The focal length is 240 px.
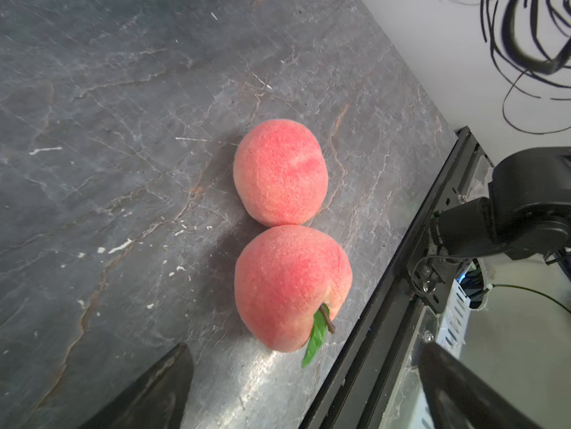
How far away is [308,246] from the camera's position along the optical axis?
149 millimetres

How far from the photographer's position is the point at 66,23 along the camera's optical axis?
7.92 inches

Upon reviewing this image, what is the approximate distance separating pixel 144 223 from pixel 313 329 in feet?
0.446

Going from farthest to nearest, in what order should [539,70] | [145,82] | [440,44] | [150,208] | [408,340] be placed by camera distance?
[440,44] > [539,70] > [408,340] > [145,82] > [150,208]

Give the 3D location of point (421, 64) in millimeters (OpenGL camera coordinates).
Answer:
(286, 293, -481)

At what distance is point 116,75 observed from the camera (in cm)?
20.4

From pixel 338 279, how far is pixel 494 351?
0.310 metres

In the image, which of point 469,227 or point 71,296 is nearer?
point 71,296

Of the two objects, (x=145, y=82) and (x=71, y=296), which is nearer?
(x=71, y=296)

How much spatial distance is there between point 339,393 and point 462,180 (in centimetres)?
37.6

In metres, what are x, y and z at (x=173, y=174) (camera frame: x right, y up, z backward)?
(-0.087, 0.029, -0.198)

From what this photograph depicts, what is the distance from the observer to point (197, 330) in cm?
17.1

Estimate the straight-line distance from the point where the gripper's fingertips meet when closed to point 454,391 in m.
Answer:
0.051

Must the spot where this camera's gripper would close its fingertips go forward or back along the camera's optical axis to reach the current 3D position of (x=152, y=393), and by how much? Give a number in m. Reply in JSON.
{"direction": "back", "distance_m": 0.021}

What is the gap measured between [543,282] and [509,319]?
179 mm

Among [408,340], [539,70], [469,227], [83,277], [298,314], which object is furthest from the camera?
[539,70]

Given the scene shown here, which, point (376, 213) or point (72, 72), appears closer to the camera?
point (72, 72)

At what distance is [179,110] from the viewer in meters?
0.218

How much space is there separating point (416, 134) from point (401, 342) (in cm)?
30.6

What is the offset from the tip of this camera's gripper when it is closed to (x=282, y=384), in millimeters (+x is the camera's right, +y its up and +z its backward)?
(-10, -70, -88)

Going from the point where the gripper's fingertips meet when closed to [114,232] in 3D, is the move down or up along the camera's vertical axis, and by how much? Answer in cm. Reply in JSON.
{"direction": "up", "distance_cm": 4.0}

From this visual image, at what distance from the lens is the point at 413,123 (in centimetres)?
39.2

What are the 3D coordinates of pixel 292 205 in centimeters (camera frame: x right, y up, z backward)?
(0.6, 0.6, -17.1)

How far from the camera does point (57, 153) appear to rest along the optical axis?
171 millimetres

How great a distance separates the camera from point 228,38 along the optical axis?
0.884ft

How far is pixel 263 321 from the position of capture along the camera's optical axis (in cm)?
13.8

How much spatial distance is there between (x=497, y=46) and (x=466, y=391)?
0.565 meters
